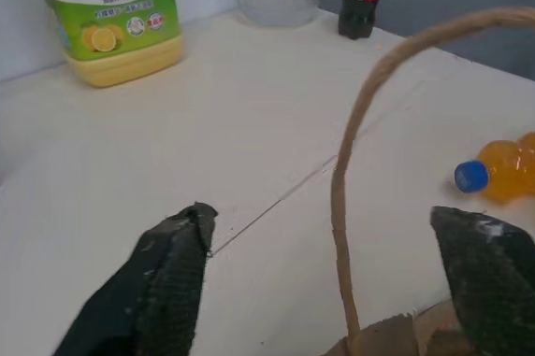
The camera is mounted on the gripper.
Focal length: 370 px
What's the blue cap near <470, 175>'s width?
around 1.1 inches
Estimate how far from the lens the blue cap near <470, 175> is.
around 12.7 inches
